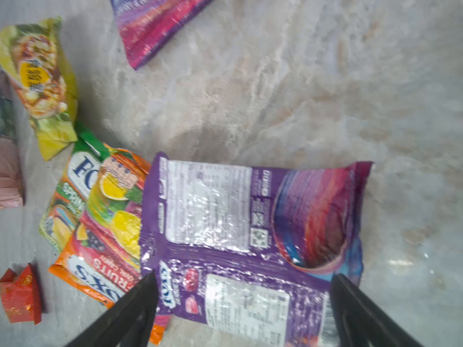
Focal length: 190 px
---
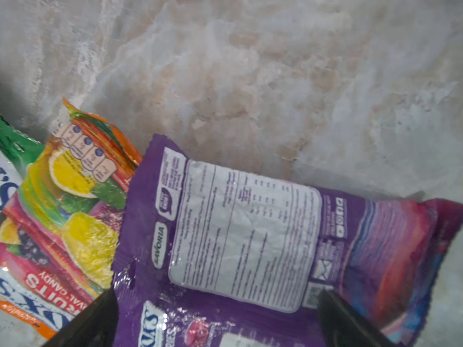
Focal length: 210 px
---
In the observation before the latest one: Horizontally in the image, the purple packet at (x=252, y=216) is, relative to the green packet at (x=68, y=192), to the right.
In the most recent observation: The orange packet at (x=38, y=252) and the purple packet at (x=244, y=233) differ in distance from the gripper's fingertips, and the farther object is the orange packet.
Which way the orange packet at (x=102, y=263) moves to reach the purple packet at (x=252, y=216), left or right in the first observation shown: right.
